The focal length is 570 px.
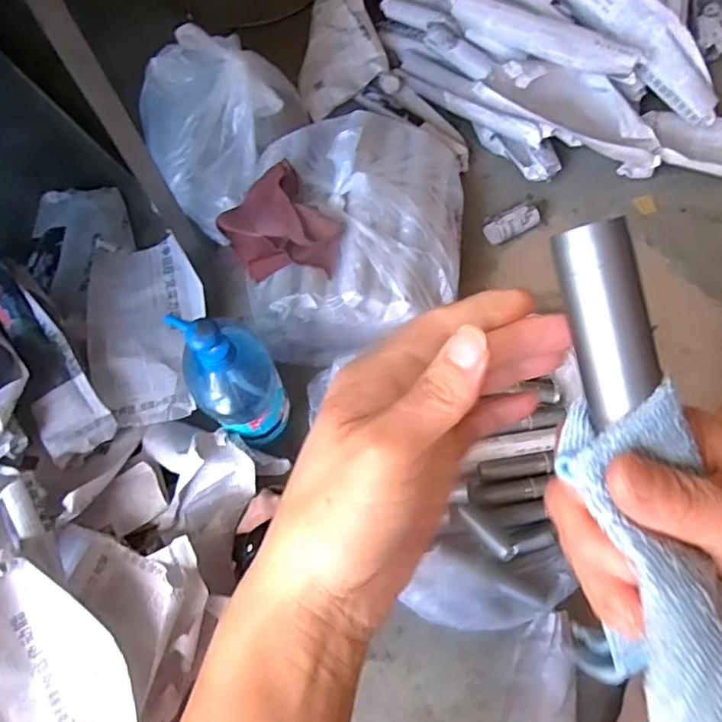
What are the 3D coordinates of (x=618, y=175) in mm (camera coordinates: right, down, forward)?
(379, -272, 844)

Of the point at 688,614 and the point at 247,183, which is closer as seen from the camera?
the point at 688,614

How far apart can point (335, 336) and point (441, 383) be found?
20.61 inches

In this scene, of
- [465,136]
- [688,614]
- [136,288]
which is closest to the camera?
[688,614]

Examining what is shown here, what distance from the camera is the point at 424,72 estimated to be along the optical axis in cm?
89.7

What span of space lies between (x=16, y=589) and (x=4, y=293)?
14.02 inches

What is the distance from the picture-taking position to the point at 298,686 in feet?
0.639

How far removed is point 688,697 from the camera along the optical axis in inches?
7.11

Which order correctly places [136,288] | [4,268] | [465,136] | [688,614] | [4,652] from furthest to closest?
[465,136], [136,288], [4,268], [4,652], [688,614]

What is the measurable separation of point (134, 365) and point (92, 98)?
0.323 m

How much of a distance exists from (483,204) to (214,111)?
1.314 feet

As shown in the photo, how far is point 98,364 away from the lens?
0.739 m

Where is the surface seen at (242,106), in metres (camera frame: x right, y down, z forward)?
(-0.152, -0.327, 0.738)

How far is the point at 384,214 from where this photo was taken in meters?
0.694

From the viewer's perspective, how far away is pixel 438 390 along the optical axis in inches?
7.78

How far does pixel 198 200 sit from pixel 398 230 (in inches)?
11.29

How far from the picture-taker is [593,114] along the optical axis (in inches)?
31.69

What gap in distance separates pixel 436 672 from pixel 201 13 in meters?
1.076

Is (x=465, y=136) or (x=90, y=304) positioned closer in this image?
(x=90, y=304)

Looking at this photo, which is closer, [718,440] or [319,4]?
[718,440]

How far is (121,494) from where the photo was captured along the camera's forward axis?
0.680 meters

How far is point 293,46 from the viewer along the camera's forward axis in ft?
3.474

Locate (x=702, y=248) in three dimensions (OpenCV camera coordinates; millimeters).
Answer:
(473, -156, 794)
